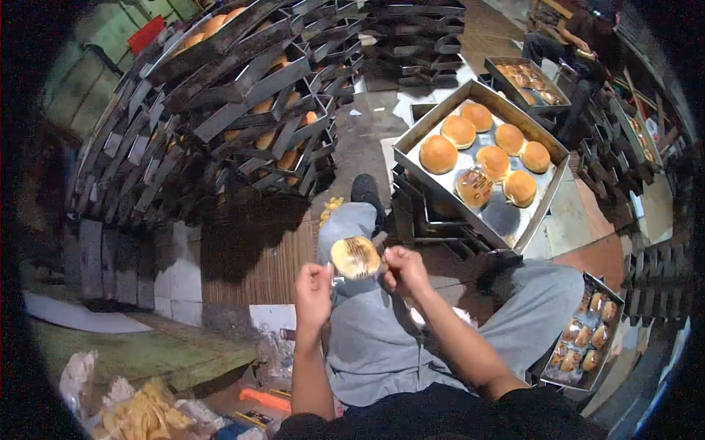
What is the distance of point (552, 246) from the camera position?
2.779 feet

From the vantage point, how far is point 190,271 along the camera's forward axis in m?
1.101

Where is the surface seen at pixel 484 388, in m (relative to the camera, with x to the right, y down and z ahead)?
(0.223, 0.304, 0.280)

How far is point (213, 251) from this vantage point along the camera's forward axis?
1.102m

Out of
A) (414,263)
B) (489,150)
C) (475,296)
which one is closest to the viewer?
(414,263)

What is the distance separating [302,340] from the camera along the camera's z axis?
0.346 metres

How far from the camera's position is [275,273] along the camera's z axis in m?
1.039

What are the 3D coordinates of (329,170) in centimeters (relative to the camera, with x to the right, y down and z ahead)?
(-15.9, -25.6, 110.4)

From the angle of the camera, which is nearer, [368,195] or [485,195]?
[485,195]

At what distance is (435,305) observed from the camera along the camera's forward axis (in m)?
0.396

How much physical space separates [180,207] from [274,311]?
3.019ft

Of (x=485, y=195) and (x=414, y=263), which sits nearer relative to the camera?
(x=414, y=263)

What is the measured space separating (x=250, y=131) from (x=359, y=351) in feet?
2.489

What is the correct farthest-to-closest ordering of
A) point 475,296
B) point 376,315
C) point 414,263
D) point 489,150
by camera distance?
point 475,296, point 489,150, point 376,315, point 414,263

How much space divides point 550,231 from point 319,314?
1.172 m

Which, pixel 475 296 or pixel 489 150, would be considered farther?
pixel 475 296

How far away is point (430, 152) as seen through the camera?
0.544 metres

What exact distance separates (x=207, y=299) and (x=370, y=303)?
43.24 inches

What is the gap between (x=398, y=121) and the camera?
1138 millimetres

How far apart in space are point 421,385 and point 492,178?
52.9cm

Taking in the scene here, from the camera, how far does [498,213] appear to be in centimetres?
52.6

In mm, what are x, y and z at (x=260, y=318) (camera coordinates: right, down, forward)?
(-501, 486, 970)

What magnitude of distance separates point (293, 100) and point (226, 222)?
807mm
